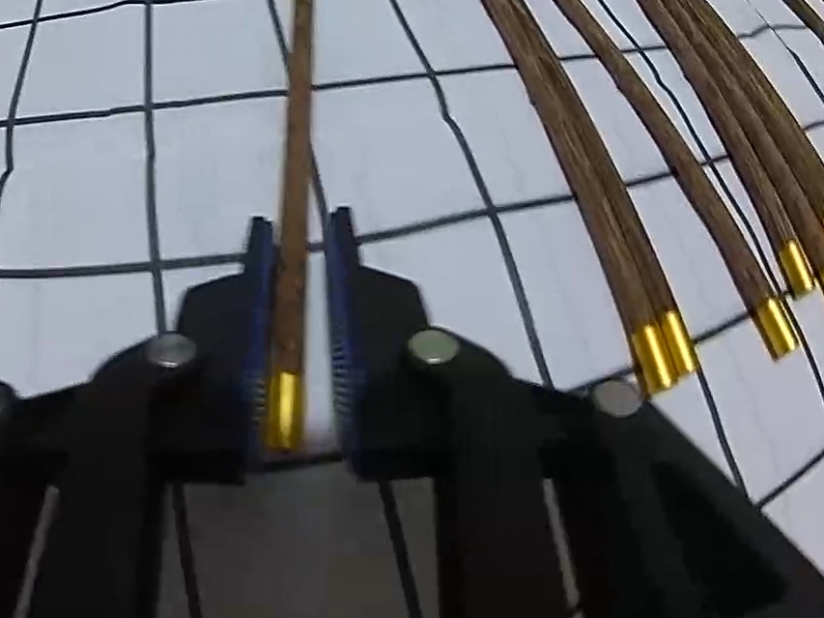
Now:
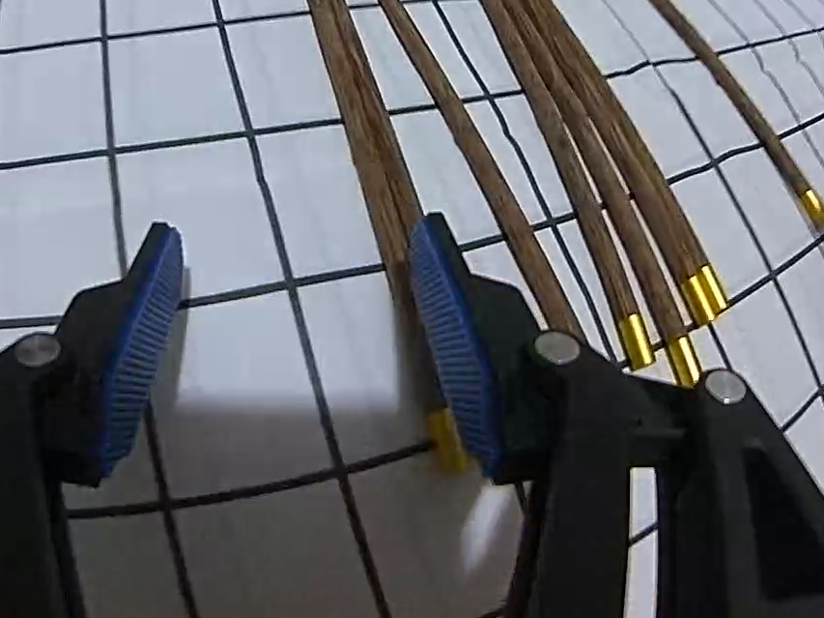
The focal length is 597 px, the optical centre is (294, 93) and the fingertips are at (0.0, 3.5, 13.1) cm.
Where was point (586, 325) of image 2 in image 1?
[754, 251]
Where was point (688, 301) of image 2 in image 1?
out of view
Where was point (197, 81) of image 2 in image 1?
[368, 29]
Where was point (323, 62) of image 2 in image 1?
[486, 13]
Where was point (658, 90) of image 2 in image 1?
[780, 51]
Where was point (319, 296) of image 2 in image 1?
[518, 223]
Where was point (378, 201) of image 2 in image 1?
[561, 136]
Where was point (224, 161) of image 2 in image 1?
[408, 99]
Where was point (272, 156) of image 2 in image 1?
[455, 95]
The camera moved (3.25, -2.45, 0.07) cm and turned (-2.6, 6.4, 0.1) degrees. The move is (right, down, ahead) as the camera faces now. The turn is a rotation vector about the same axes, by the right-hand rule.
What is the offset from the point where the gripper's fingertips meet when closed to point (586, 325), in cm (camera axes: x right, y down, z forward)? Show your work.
Match in image 1: (754, 251)
Lens distortion: large, but it has little effect on this depth
Without the rotation = (754, 251) rotated by (2.6, -6.4, -0.1) degrees = (652, 211)
Shift in y = 211 - 325 = -114 px
Pixels from centre = 211 - 93 = 118 px
Depth = (focal length * move down - pixels from centre * move ahead) / shift = (597 * (-2.45) - 118 * 0.07) / (-114) = (-1462.65 - 8.26) / (-114) = -1470.91 / (-114) = 12.9 cm
Right of the camera: about 7.4 cm
Down from the camera: about 5.8 cm
Offset = (right, down, depth) - fingertips = (7.4, 5.8, 12.9) - (0.0, 3.5, 13.1) = (7.4, 2.3, -0.2) cm
Between the fingers? no
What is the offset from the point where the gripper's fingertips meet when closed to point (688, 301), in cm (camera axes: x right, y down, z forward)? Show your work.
Match in image 1: out of view, so can't triangulate
Depth: about 14.2 cm
Right of the camera: about 11.8 cm
Down from the camera: about 6.2 cm
Offset = (right, down, depth) - fingertips = (11.8, 6.2, 14.2) - (0.0, 3.5, 13.1) = (11.8, 2.7, 1.1) cm
Between the fingers? no
